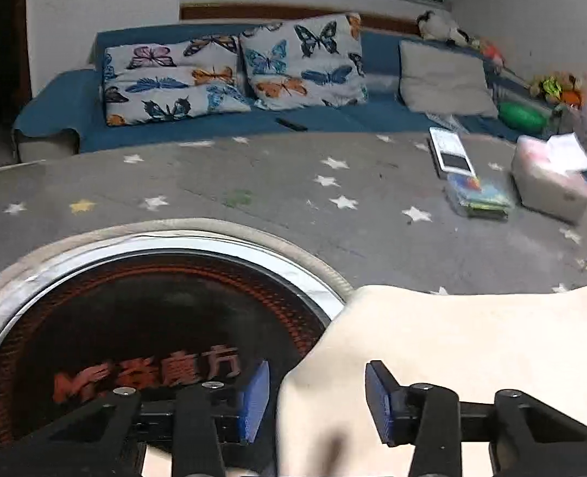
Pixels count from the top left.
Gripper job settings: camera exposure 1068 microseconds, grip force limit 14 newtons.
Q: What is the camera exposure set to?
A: The camera exposure is set to 1068 microseconds.
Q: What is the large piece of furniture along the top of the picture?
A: It is a blue sofa.
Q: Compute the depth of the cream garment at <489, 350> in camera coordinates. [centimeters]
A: 22.9 centimeters
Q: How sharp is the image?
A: Slightly blurry
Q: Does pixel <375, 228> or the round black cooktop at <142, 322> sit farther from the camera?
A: pixel <375, 228>
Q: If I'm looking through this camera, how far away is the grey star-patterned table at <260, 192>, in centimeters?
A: 38.9 centimeters
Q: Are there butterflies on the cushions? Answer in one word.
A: Yes
